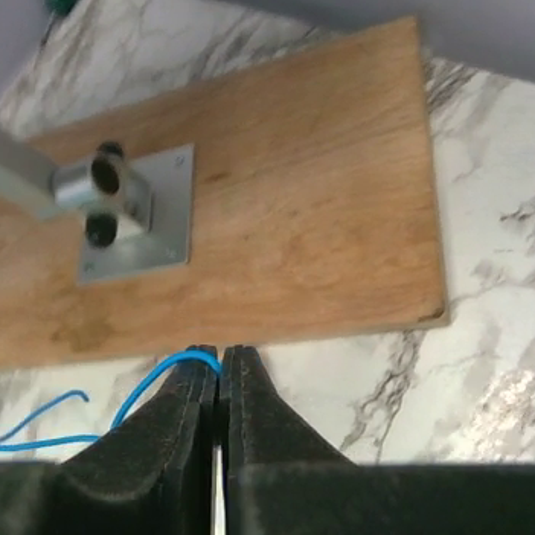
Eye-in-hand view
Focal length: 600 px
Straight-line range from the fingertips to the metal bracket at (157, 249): 29.5 cm.
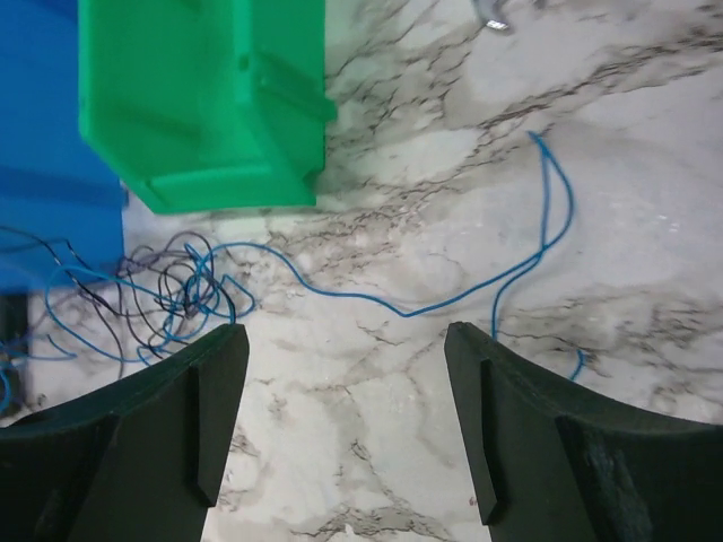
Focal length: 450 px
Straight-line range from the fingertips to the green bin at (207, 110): 22.3 cm.
